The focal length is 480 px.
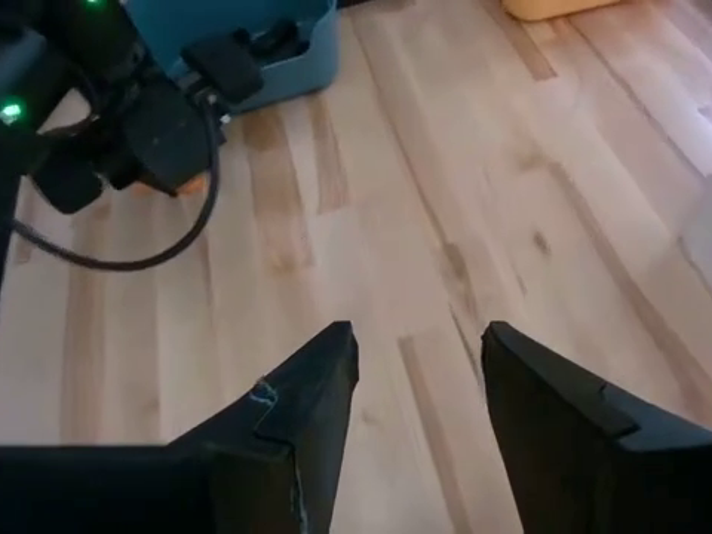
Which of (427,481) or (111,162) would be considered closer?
(427,481)

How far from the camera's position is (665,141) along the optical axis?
1.267ft

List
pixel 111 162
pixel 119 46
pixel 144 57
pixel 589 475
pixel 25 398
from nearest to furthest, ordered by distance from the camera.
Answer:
pixel 589 475 → pixel 119 46 → pixel 144 57 → pixel 111 162 → pixel 25 398

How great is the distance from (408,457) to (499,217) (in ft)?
0.639

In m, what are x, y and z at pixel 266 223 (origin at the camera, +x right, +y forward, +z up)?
(-0.077, 0.420, 0.038)

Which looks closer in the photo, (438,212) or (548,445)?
(548,445)

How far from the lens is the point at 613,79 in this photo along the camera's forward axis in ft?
1.407

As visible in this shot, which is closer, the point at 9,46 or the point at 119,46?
the point at 9,46

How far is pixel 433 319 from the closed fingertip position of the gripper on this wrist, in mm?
244

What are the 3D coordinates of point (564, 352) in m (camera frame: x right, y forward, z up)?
(0.141, 0.318, -0.058)

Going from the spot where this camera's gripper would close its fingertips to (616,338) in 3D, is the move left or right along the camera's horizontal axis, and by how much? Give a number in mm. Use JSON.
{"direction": "right", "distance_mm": 160}

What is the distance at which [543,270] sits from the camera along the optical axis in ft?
1.150

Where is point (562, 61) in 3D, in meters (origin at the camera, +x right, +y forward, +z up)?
(0.200, 0.451, 0.198)

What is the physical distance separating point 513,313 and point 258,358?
0.187 m

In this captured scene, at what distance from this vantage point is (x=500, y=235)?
1.221ft

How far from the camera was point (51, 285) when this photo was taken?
42.6cm

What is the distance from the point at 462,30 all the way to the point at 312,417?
0.524 metres

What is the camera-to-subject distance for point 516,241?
14.42 inches

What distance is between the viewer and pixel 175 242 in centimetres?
42.4

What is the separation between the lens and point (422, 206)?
39.9 centimetres

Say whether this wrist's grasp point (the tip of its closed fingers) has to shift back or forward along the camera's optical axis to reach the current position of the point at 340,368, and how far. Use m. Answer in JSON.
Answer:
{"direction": "back", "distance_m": 0.024}

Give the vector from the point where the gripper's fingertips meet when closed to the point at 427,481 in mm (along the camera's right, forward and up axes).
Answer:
(28, 188, -115)

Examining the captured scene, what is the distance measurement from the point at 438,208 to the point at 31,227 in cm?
37.9

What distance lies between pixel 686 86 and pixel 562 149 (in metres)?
0.132

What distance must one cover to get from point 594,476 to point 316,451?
1.47 inches

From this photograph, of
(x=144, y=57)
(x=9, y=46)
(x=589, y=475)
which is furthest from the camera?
(x=144, y=57)

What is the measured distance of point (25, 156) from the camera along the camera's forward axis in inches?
10.55
